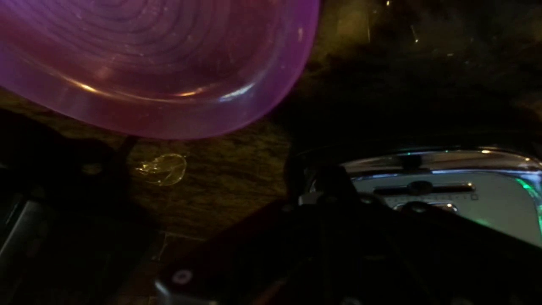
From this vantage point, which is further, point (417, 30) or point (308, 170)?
point (308, 170)

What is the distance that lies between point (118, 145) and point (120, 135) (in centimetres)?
1.9

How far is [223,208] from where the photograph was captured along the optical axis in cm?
39.3

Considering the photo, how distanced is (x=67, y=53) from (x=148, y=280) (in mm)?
394

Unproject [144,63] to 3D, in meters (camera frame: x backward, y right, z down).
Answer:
(-0.166, -0.069, -0.048)

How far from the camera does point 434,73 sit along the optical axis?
0.17 m

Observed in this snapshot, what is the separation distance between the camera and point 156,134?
0.628ft

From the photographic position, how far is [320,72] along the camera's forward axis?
180 millimetres

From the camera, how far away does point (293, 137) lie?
0.24 m

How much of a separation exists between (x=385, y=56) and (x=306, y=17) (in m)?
0.07

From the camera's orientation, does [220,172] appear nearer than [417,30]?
No

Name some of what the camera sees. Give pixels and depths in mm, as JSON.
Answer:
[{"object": "toaster", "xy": [491, 191], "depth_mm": 168}, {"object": "small dark knob", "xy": [420, 187], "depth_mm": 178}]

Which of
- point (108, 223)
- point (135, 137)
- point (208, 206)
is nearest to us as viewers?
point (135, 137)

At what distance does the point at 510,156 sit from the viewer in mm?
165

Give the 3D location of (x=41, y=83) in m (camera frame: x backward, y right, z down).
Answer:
(-0.176, -0.131, -0.040)

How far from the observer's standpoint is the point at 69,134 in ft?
0.85

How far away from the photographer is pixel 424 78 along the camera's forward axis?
0.588ft

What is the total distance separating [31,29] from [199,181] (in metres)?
0.20
